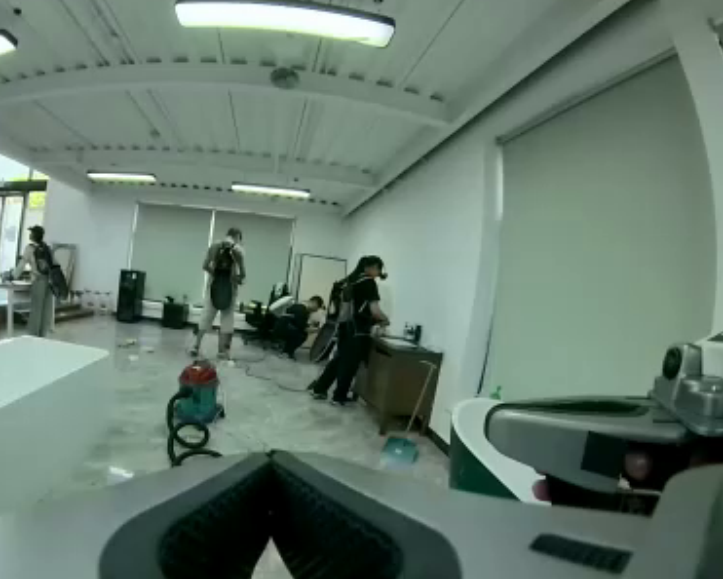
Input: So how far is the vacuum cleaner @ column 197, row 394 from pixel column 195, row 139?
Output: About 3.30 meters.
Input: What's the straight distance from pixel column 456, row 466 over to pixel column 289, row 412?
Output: About 1.72 meters.
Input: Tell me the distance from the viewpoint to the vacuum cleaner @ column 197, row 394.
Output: About 1.88 meters.
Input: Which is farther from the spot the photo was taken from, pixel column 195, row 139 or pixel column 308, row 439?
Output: Pixel column 195, row 139.
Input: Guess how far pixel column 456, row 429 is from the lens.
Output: About 1.32 meters.
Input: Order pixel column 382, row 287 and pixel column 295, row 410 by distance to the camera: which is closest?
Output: Pixel column 295, row 410.
